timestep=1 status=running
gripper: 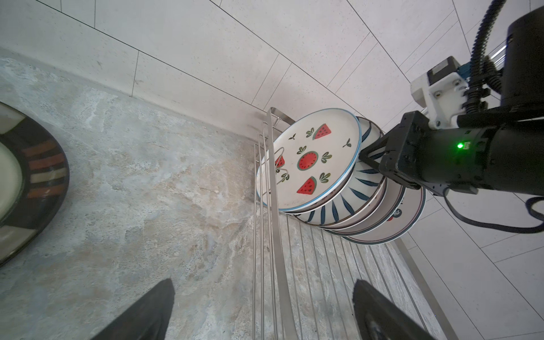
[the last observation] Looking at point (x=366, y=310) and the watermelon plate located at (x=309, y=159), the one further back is the watermelon plate located at (x=309, y=159).
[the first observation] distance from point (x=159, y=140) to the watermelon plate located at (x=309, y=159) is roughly 26.1 centimetres
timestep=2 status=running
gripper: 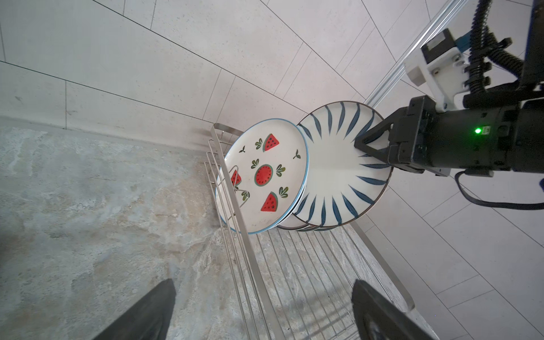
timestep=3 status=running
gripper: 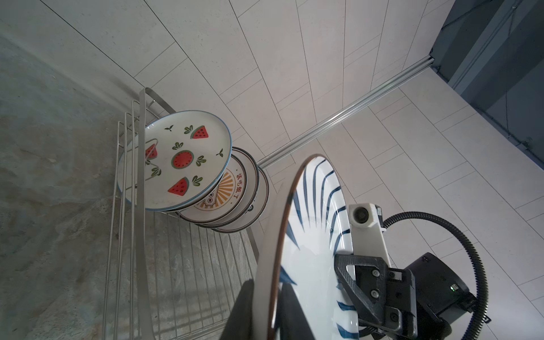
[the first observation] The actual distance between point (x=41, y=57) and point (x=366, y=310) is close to 51.9 centimetres.
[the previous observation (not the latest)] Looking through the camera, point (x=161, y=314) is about 7.8 centimetres away.
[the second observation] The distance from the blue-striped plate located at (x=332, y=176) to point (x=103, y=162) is 39.1 centimetres.
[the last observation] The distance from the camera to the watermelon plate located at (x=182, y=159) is 34.2 centimetres.
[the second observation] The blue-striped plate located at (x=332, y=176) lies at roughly 31.8 centimetres from the camera.
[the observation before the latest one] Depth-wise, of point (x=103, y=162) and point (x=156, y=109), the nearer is point (x=103, y=162).
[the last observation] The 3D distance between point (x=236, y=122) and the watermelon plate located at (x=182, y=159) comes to 34.6 centimetres.
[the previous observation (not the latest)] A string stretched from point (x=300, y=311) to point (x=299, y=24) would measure 54.6 centimetres.
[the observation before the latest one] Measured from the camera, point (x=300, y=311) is 33.4 centimetres away.
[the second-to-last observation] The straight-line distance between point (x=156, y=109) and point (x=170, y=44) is 12.4 centimetres.
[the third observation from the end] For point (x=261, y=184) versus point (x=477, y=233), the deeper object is point (x=477, y=233).
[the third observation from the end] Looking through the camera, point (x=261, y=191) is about 35.5 centimetres away.
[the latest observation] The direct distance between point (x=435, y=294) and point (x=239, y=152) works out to 41.9 centimetres.
